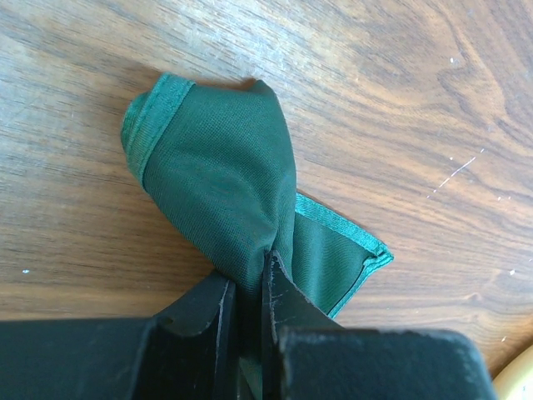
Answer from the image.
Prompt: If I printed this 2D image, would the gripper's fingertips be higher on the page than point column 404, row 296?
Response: yes

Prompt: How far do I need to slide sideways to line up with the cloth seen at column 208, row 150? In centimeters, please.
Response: left: 1.4 centimeters

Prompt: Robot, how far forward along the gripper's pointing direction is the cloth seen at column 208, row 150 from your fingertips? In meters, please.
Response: ~0.010 meters

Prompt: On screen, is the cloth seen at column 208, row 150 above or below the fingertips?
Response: above

